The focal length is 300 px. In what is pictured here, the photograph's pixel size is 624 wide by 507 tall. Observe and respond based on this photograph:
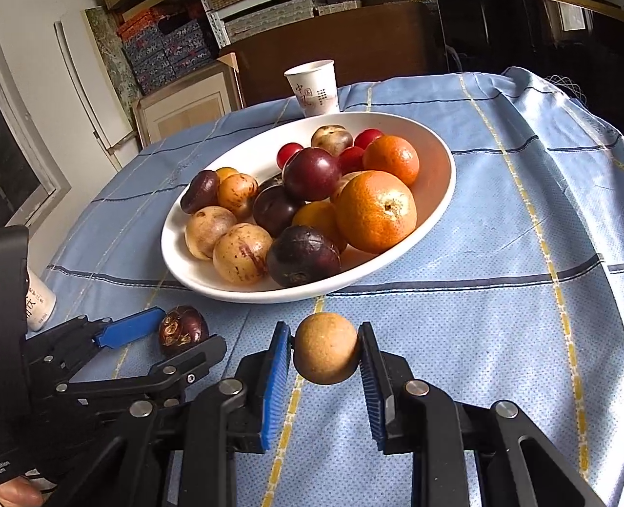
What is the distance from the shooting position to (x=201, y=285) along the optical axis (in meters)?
0.19

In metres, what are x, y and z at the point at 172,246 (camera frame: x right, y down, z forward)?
(-0.117, -0.006, 0.234)

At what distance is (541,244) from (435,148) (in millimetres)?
117

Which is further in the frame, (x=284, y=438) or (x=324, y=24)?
(x=324, y=24)

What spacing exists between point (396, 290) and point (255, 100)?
126.6cm

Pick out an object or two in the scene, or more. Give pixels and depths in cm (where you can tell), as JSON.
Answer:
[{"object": "white paper cup", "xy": [313, 87], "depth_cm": 37.0}, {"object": "small round tan fruit", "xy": [326, 348], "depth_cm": 10.7}, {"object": "white can", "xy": [38, 303]}, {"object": "bowl", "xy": [439, 186], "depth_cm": 19.6}]

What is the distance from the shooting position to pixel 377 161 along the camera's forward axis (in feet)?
0.70

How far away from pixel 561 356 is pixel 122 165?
174.9 centimetres

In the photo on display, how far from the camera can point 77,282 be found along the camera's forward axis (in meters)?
0.32

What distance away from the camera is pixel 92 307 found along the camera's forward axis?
0.871ft

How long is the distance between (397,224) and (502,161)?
181mm

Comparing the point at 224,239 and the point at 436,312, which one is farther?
the point at 224,239

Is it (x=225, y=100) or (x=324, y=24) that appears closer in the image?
(x=324, y=24)

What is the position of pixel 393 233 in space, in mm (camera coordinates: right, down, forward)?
(44, -11, 157)

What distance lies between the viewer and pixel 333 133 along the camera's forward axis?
0.28 m

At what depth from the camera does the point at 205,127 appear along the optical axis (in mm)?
570

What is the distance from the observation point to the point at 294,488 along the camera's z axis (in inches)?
4.60

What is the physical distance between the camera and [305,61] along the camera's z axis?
41.49 inches
